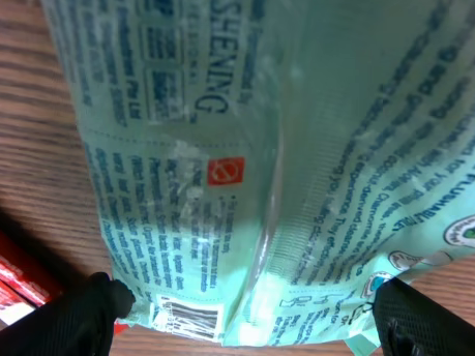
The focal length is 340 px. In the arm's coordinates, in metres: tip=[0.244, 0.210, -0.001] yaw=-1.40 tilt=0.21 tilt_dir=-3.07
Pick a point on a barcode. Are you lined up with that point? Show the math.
Barcode: pixel (194, 319)
Where the gripper would land: (247, 291)
Offset right in the picture ≈ -0.014 m
Offset up in the picture ≈ -0.007 m
Picture right, in the arm's axes = (cos(yaw), sin(yaw)) = (cos(-1.40), sin(-1.40)) = (0.170, -0.985)
Picture up, in the arm's axes = (-sin(yaw), cos(yaw)) = (0.985, 0.170)
Move = offset right · picture right + offset up · picture up = -0.014 · (0.170, -0.985) + (-0.007) · (0.985, 0.170) = (-0.009, 0.013) m
Goal = tip + move = (0.244, 0.210) + (-0.009, 0.013) = (0.235, 0.223) m
Distance to move = √((-0.009)² + 0.013²) = 0.016 m
Lined up (within 0.02 m)? 0.016 < 0.02, so yes
